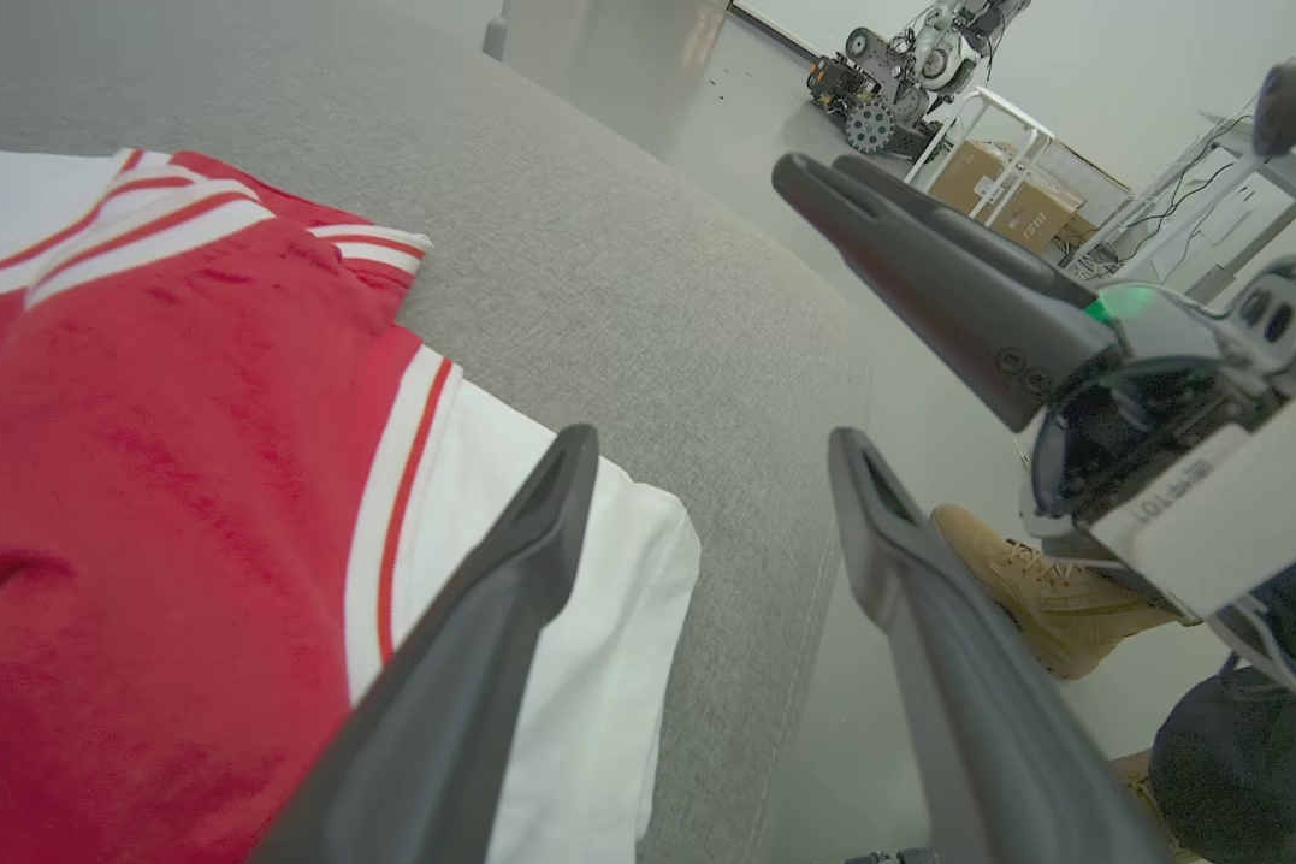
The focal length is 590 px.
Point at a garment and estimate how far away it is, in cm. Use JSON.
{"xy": [237, 471], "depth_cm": 12.6}
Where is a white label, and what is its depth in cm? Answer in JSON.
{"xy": [1124, 521], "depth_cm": 10.2}
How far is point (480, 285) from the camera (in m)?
0.246
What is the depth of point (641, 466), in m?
0.228
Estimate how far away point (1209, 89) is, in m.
2.678
